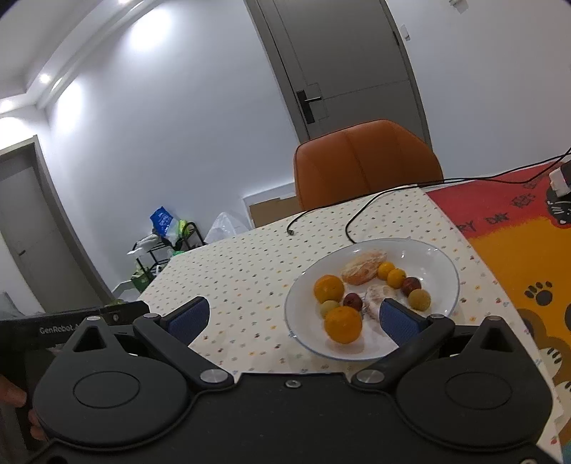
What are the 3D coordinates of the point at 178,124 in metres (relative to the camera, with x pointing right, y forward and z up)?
(-0.842, 1.707, 0.820)

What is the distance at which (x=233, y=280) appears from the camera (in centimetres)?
49.0

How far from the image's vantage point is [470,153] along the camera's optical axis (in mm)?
1096

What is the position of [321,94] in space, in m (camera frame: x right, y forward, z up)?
(0.180, 1.542, 0.919)

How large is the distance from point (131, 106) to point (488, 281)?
2327 mm

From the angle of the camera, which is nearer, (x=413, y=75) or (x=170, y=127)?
(x=413, y=75)

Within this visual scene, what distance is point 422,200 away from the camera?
1.680 feet

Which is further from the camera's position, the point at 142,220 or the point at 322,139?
the point at 142,220

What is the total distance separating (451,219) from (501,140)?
0.747 metres

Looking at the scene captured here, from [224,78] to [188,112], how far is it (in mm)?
361

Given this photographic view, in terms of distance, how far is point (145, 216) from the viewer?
2.065m

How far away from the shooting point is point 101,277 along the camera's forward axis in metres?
2.383

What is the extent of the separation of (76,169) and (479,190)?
297.3 centimetres

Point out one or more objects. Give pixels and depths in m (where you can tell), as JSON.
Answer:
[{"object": "red fruit", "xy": [352, 302], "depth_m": 0.298}, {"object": "green fruit", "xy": [329, 308]}]

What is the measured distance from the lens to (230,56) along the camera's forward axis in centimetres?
147.1

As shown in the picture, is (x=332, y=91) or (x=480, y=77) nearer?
(x=480, y=77)

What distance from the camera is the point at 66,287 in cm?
190.3

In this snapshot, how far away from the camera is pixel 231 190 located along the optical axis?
74.93 inches
